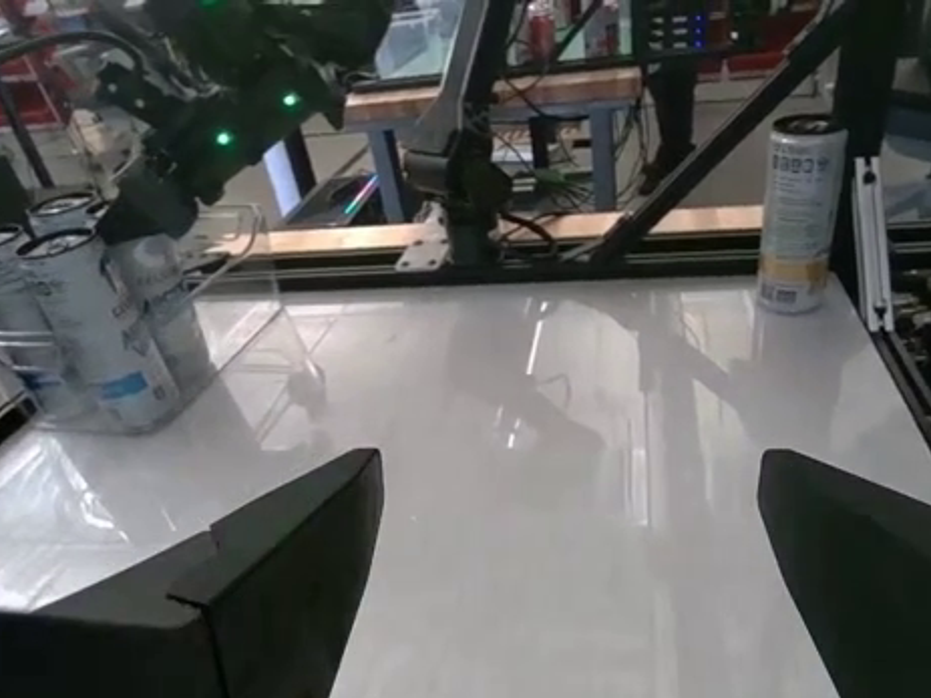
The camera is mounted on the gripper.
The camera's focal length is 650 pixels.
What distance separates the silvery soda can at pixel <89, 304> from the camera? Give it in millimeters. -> The silvery soda can at pixel <89, 304> sits about 477 millimeters away.
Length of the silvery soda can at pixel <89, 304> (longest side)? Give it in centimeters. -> Roughly 16.4 centimeters.
